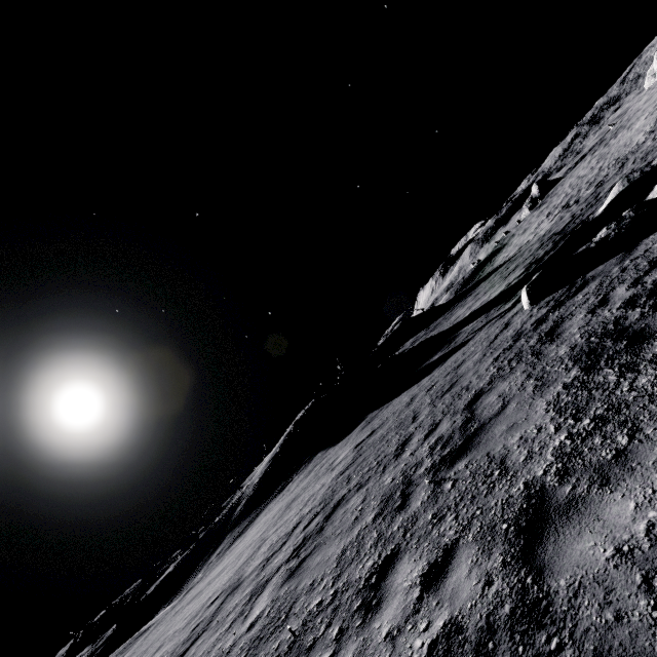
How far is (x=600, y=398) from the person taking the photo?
153 inches

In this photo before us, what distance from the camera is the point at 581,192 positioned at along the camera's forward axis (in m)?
41.8

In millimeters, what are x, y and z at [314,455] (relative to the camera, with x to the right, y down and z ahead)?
(-780, 7140, 18500)

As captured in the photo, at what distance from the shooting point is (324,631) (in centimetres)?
411

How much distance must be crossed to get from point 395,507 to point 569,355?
386 cm

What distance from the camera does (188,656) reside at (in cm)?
728

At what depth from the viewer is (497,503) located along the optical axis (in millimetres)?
3695

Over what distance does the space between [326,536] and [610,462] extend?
18.2 ft

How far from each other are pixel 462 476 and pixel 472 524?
108 cm

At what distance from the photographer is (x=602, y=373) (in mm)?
4324

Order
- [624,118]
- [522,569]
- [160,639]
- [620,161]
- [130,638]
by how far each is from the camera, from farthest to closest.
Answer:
[624,118] > [620,161] > [130,638] > [160,639] > [522,569]

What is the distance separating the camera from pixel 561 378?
5023mm

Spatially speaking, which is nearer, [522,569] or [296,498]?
[522,569]

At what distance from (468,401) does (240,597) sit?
7.09 metres

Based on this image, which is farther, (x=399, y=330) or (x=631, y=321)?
(x=399, y=330)

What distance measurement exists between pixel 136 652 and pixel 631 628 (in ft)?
58.3

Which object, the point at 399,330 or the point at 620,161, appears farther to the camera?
the point at 399,330

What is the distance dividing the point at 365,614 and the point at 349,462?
726 centimetres

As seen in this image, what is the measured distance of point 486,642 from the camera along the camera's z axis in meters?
2.45

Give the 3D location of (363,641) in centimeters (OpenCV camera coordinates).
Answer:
(37, 328, 345)

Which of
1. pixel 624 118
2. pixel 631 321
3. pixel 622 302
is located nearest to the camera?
pixel 631 321

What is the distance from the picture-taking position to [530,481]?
359 centimetres

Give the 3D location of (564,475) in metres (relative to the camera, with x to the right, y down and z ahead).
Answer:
(2.36, 1.48, 3.29)
